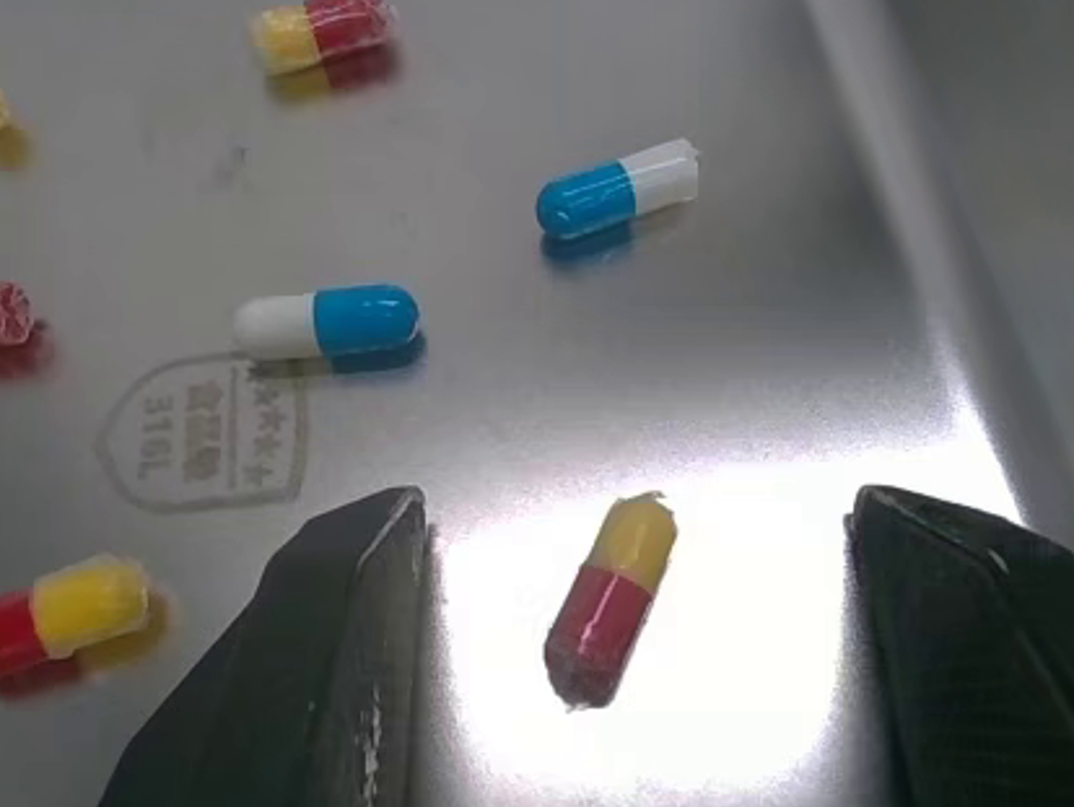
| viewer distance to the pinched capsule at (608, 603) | 0.10 m. |
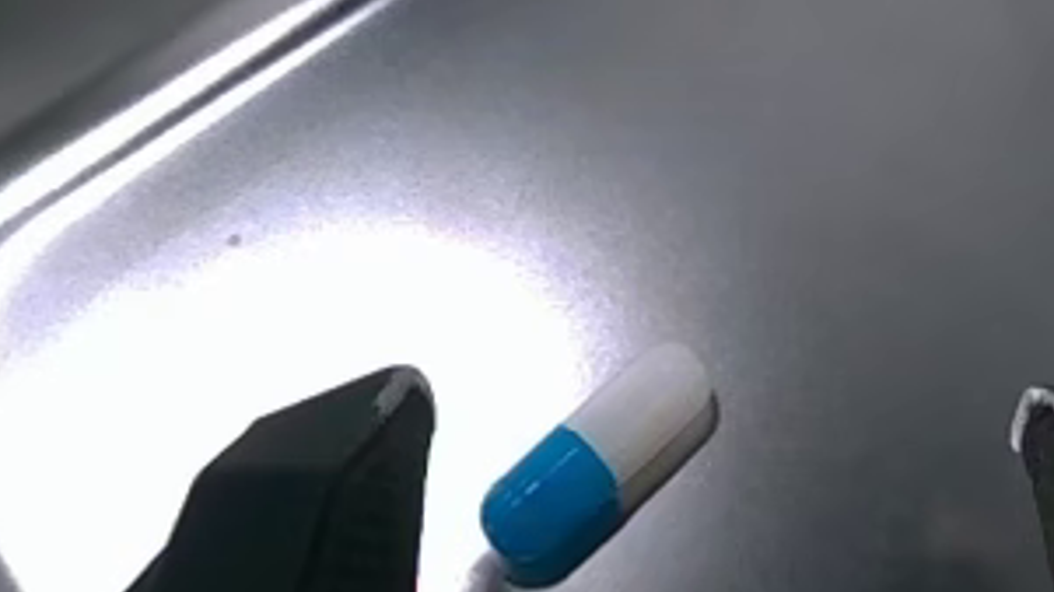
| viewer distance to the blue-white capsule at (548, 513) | 0.12 m. |
